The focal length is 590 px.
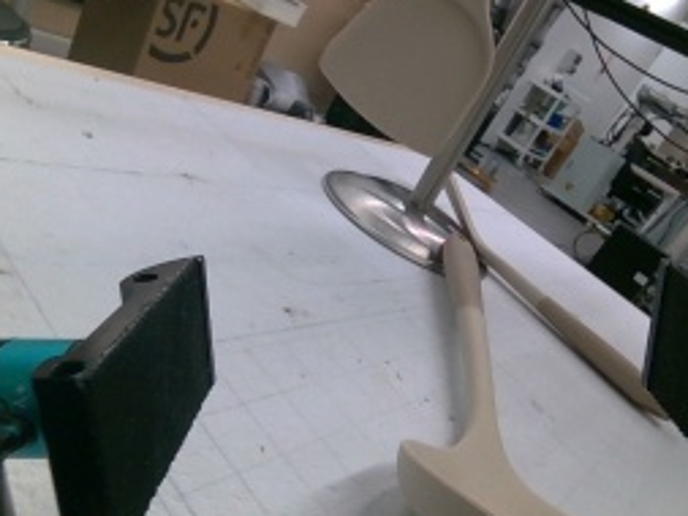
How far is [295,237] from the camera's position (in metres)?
0.35

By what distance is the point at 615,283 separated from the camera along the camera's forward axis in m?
3.04

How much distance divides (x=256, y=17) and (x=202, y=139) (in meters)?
1.75

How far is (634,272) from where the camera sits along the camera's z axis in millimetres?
2988

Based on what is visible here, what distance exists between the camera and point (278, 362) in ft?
0.78

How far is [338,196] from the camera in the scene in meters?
0.43

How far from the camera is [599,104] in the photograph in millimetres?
4476

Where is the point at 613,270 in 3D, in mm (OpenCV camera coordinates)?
(1418, 65, 3032)

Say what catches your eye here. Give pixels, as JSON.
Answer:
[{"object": "skimmer", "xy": [501, 511]}]

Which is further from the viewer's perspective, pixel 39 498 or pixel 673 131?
pixel 673 131

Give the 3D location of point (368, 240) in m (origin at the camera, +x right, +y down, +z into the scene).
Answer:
(0.017, -0.012, 0.400)

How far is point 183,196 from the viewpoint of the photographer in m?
0.32

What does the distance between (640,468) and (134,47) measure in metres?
1.74

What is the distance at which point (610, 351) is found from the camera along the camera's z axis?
39.4 cm

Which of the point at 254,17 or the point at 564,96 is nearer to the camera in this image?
the point at 254,17

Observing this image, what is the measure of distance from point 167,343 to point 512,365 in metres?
0.29

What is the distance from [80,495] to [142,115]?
35.9 cm

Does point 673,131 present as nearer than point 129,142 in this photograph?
No
